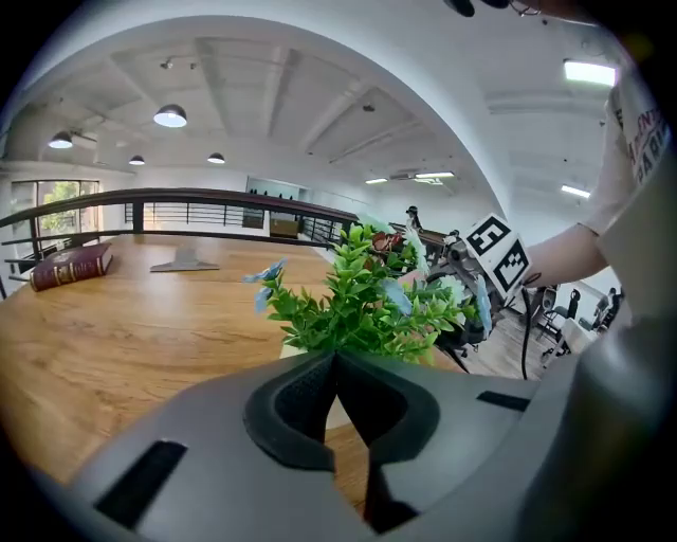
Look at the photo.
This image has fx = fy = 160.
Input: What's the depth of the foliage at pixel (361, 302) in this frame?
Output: That's 11.0 cm.
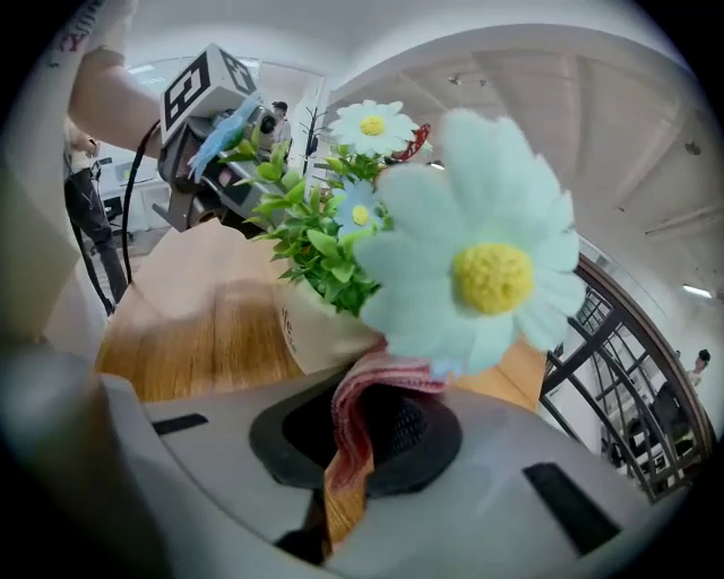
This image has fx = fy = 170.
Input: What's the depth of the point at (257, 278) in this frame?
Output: That's 21.2 cm.
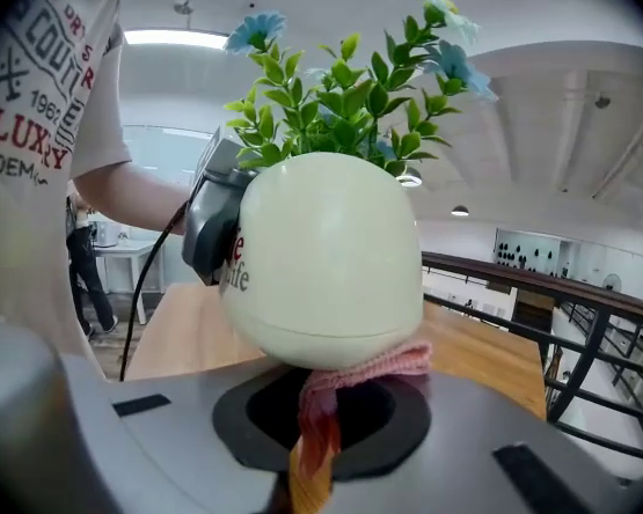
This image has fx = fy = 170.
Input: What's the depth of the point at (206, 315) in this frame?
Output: That's 43.8 cm.
